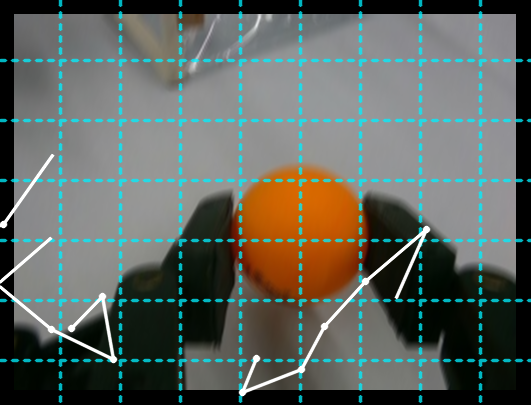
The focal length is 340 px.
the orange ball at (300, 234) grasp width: 0.032 meters.
